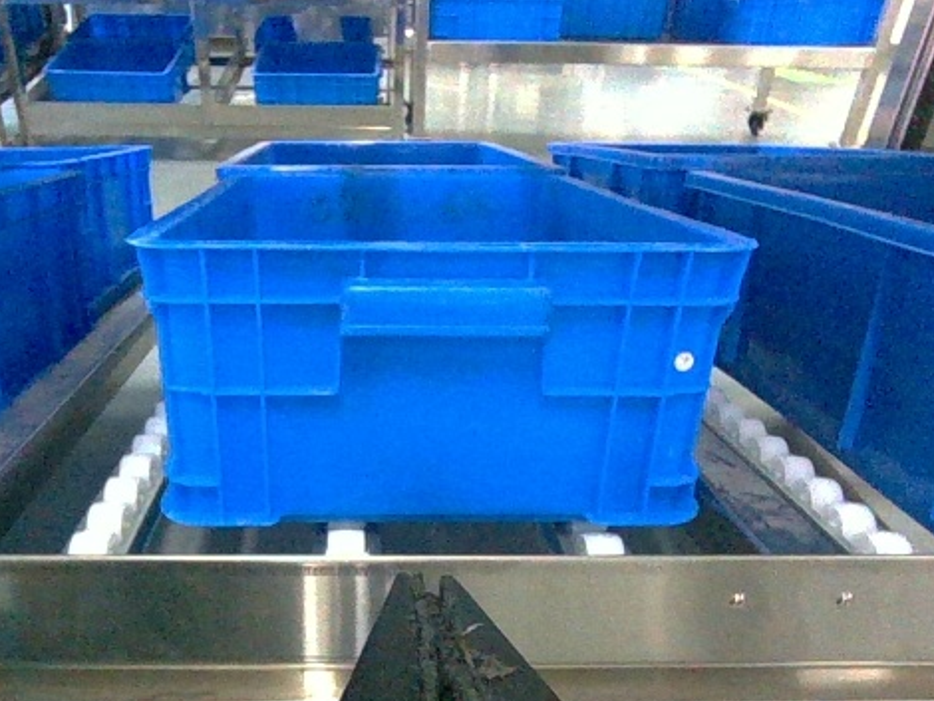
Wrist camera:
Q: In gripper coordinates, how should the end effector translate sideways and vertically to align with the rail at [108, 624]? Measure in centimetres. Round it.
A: Left 15cm; down 22cm
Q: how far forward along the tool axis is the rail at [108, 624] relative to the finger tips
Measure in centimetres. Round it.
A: 24cm
